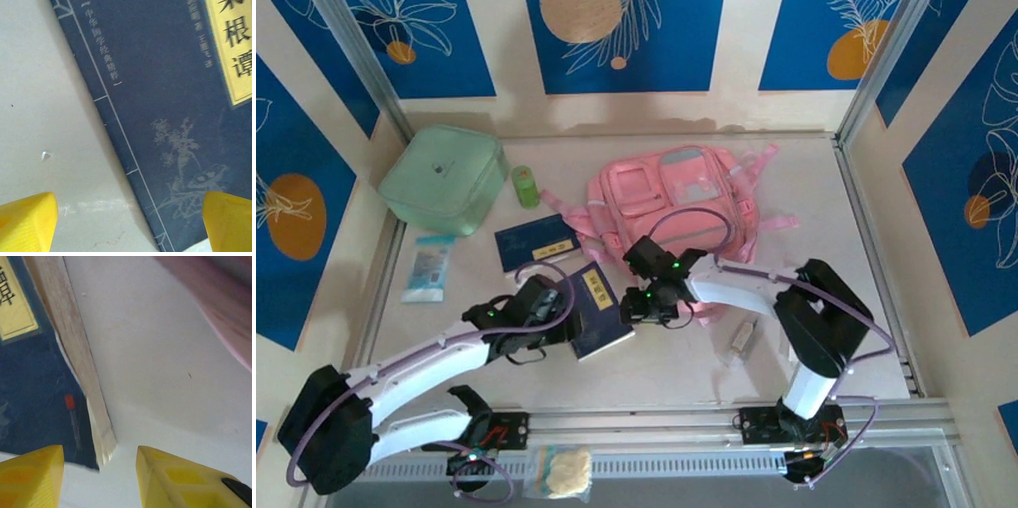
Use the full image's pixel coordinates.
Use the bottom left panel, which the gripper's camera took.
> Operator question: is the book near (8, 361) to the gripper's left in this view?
yes
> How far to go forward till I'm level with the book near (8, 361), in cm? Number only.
4.4
